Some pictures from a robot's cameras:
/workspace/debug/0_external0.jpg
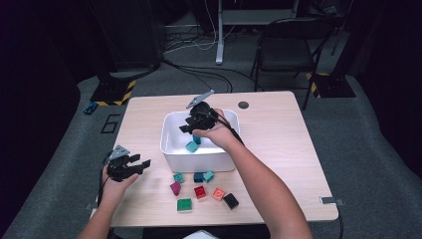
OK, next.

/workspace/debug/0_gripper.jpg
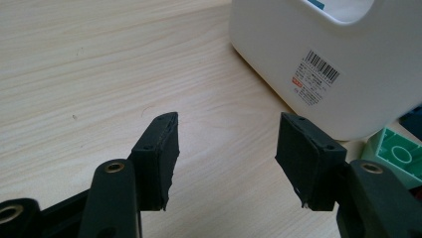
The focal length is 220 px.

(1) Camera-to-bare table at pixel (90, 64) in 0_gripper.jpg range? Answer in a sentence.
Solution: The bare table at pixel (90, 64) in 0_gripper.jpg lies at roughly 20.6 centimeters from the camera.
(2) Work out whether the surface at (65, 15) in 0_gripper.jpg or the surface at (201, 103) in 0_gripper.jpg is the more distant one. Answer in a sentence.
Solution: Ranking the surface at (65, 15) in 0_gripper.jpg and the surface at (201, 103) in 0_gripper.jpg by depth, the farther comes out as the surface at (65, 15) in 0_gripper.jpg.
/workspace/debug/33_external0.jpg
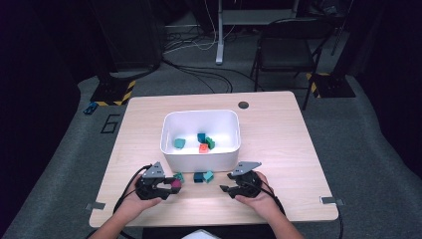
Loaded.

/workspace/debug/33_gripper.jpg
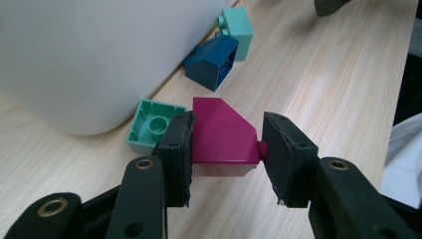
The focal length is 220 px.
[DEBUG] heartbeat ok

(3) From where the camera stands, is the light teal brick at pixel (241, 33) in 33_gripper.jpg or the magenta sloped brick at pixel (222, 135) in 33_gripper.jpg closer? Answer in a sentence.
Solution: Checking the light teal brick at pixel (241, 33) in 33_gripper.jpg against the magenta sloped brick at pixel (222, 135) in 33_gripper.jpg, the one with less depth is the magenta sloped brick.
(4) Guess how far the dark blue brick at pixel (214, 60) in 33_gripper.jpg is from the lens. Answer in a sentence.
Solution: The dark blue brick at pixel (214, 60) in 33_gripper.jpg lies at roughly 15.3 centimeters from the camera.
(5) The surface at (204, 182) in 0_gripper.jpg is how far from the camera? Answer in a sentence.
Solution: The surface at (204, 182) in 0_gripper.jpg has a depth from the camera of 14.9 centimeters.
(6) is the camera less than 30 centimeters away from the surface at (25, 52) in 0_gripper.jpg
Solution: Yes
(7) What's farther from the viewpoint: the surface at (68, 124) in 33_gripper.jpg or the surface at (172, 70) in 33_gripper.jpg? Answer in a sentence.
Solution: Comparing how far the surface at (68, 124) in 33_gripper.jpg and the surface at (172, 70) in 33_gripper.jpg are from the camera, the farther is the surface at (172, 70) in 33_gripper.jpg.
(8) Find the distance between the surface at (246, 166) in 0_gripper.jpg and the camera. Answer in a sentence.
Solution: From where the picture was taken, the surface at (246, 166) in 0_gripper.jpg is about 15.9 centimeters away.
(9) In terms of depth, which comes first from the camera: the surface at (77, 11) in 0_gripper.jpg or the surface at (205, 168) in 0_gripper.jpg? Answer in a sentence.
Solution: Depth-wise, of the surface at (77, 11) in 0_gripper.jpg and the surface at (205, 168) in 0_gripper.jpg, the nearer is the surface at (205, 168) in 0_gripper.jpg.
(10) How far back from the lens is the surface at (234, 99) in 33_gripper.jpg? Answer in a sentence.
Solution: From where the picture was taken, the surface at (234, 99) in 33_gripper.jpg is about 17.7 centimeters away.
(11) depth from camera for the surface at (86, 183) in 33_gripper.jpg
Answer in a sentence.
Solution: The depth of the surface at (86, 183) in 33_gripper.jpg is 13.9 centimeters.
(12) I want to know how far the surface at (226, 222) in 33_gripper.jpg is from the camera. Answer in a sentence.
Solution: In camera coordinates, the surface at (226, 222) in 33_gripper.jpg has a depth of 13.5 centimeters.
